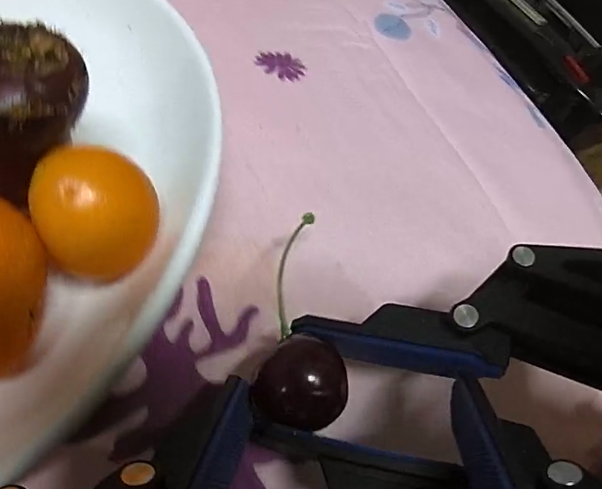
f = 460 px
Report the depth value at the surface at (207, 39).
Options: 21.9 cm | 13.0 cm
21.9 cm
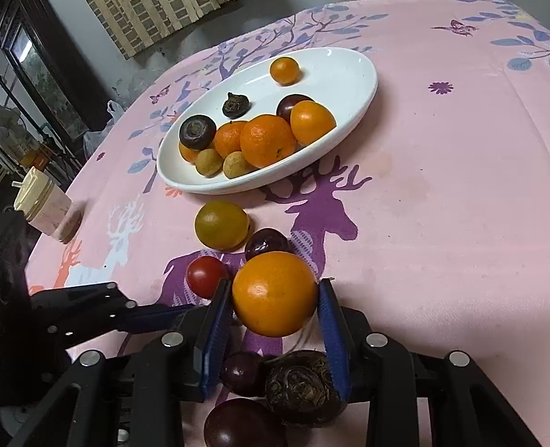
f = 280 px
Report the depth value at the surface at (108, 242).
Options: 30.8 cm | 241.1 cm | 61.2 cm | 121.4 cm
30.8 cm
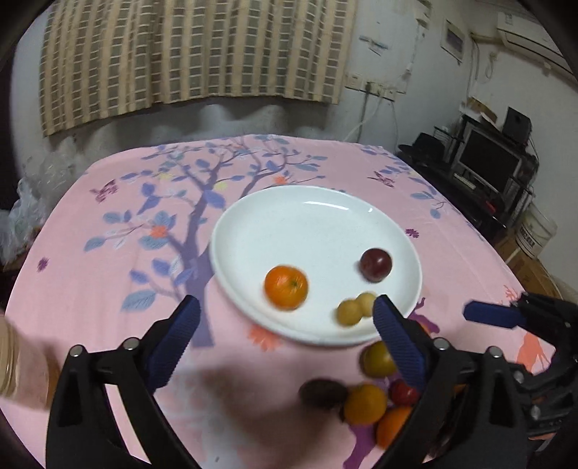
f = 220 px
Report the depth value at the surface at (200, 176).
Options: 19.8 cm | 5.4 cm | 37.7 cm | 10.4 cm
37.7 cm
